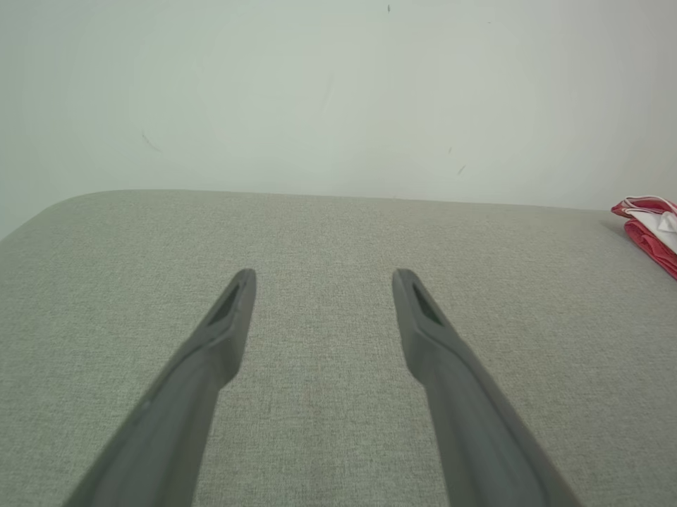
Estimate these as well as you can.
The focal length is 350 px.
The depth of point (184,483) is 2.4 in.
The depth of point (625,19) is 20.9 in.
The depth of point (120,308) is 10.3 in.
